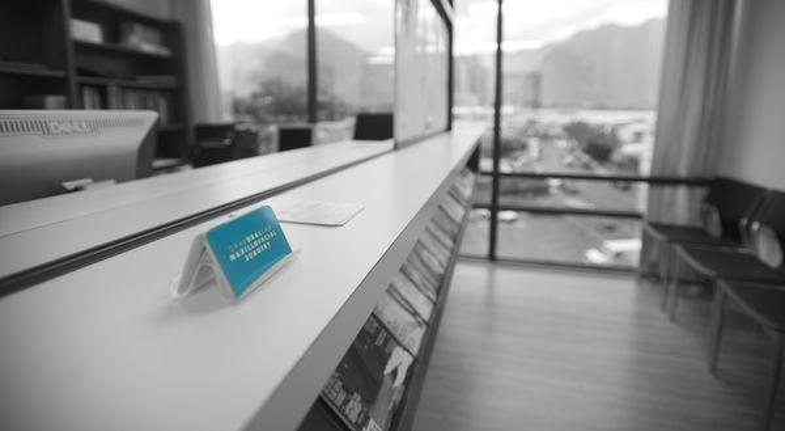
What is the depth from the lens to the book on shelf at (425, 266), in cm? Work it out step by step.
Edges: (411, 251), (441, 279)
Real size across the view ≈ 15.4 cm
Size in the image = √((441 - 411)² + (279 - 251)²) = 41 px
Focal length ≈ 460 px
Depth = focal length × real size / size in the image = 460 × 15.4 / 41 = 172.8 cm
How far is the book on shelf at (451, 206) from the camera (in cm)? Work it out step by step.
Edges: (442, 198), (463, 218)
Real size across the view ≈ 15.5 cm
Size in the image = √((463 - 442)² + (218 - 198)²) = 29 px
Depth = focal length × real size / size in the image = 460 × 15.5 / 29 = 245.9 cm
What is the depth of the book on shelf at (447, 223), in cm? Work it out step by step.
Edges: (435, 212), (458, 233)
Real size across the view ≈ 14.6 cm
Size in the image = √((458 - 435)² + (233 - 212)²) = 31 px
Depth = focal length × real size / size in the image = 460 × 14.6 / 31 = 216.6 cm
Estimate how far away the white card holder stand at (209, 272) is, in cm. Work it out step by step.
Edges: (191, 244), (290, 261)
Real size across the view ≈ 11.3 cm
Size in the image = √((290 - 191)² + (261 - 244)²) = 100 px
Depth = focal length × real size / size in the image = 460 × 11.3 / 100 = 52.0 cm
